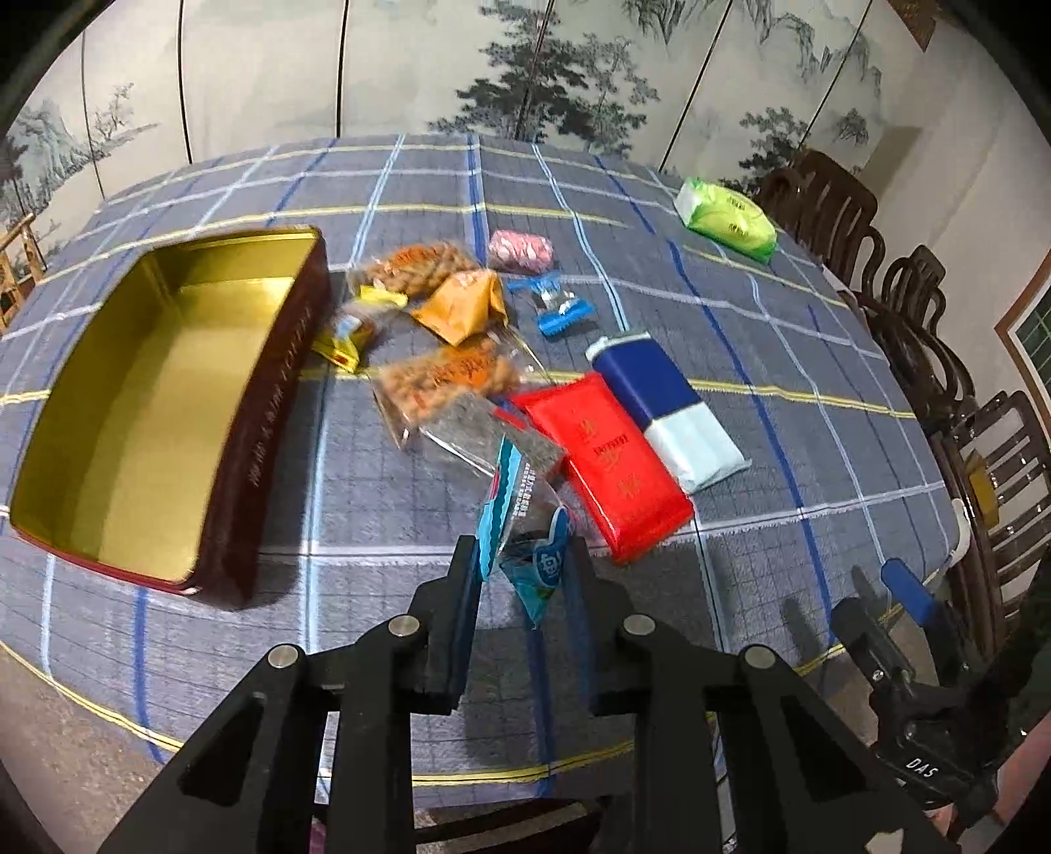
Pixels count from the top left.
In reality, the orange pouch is 57 millimeters wide.
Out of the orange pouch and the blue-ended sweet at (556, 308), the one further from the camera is the blue-ended sweet.
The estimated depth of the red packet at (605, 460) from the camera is 214 millimeters.
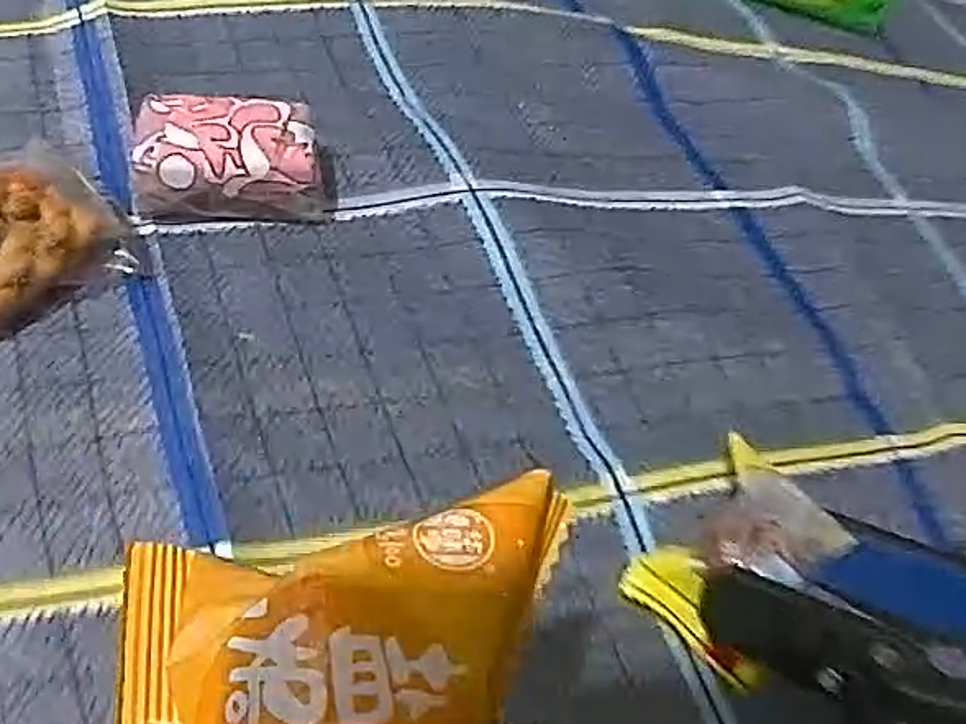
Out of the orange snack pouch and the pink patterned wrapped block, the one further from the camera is the pink patterned wrapped block.
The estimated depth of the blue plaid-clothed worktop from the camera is 292 millimeters.
